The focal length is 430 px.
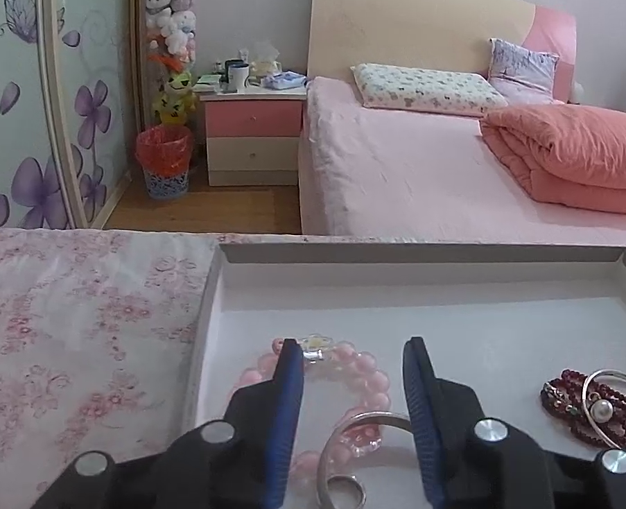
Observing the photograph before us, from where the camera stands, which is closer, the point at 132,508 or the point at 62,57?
the point at 132,508

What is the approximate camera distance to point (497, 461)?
6.2 cm

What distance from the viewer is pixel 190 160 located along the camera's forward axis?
183.6cm

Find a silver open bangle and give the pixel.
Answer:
[349, 479]

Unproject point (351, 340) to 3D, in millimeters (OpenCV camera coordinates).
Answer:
(22, 50, 245)

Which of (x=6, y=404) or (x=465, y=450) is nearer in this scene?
(x=465, y=450)

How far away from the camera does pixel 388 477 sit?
0.174m

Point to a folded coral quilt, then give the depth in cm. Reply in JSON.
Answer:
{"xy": [598, 157], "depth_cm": 96.6}

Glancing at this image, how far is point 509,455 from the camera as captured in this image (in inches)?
2.45

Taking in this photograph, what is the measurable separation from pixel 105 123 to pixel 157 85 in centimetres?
37.5

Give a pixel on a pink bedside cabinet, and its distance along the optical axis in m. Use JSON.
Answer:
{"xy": [255, 129], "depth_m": 1.812}

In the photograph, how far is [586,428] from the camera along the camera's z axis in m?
0.183

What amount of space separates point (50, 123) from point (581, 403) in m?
1.539

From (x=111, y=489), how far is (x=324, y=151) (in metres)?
1.296

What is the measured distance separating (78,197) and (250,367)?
147.7 cm

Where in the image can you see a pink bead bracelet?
[355, 385]

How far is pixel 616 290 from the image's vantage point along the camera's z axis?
0.930 feet

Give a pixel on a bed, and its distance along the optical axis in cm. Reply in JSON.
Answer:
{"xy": [425, 170], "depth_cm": 119.0}

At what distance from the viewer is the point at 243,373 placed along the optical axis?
20.9 centimetres

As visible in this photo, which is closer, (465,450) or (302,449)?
(465,450)

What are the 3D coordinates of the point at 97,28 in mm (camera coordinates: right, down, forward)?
(-896, -897, 1389)

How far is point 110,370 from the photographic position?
0.216 meters
